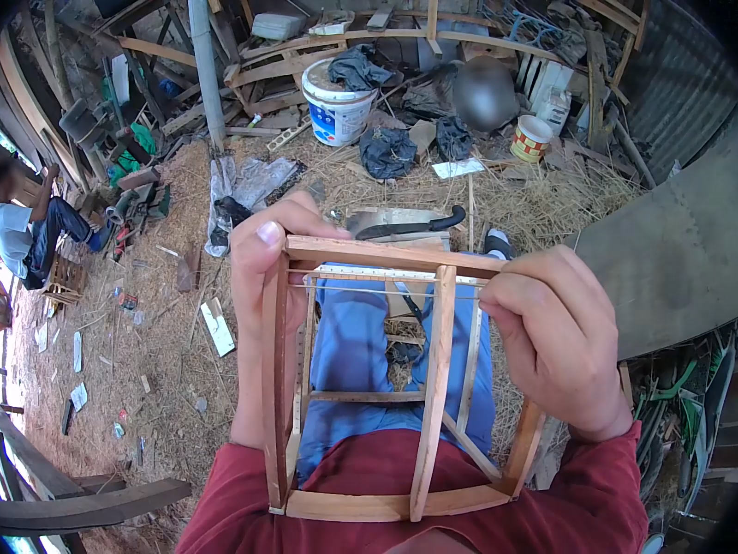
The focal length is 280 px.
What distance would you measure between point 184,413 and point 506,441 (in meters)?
1.166

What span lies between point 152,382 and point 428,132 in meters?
1.618

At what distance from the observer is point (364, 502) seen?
7.07 inches

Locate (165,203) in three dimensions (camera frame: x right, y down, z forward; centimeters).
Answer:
(-94.7, -35.0, 104.2)

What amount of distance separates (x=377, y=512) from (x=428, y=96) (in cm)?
152.1

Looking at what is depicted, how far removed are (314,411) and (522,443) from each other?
1.144ft

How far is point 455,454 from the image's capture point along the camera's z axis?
1.037 ft

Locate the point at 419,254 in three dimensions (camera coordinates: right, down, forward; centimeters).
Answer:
(3.2, -1.4, 17.4)

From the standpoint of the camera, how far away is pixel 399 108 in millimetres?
1263

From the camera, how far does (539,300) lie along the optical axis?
12.3cm

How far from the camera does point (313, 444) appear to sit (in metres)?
0.439

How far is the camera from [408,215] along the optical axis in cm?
84.3

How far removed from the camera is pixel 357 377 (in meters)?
0.475

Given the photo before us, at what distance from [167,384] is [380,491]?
1034 mm

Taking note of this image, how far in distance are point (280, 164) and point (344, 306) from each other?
0.899 m

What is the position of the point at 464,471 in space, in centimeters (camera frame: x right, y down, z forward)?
(11.0, 21.7, 25.0)

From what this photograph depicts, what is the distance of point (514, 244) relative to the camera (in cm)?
101.1

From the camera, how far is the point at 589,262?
2.609ft
